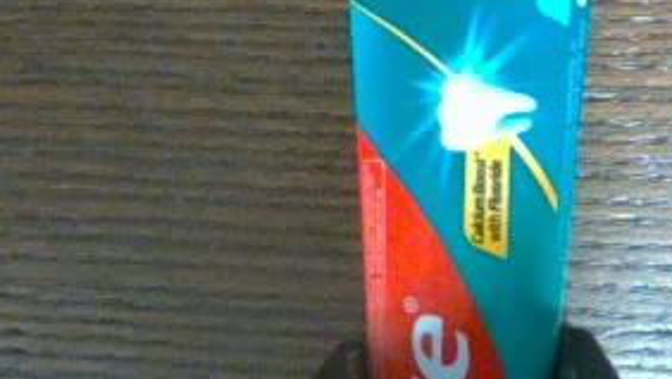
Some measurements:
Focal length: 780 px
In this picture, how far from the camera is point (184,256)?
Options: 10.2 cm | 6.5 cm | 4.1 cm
10.2 cm
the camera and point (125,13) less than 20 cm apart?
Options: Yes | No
Yes
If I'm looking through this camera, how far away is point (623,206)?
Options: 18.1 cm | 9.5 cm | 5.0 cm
9.5 cm
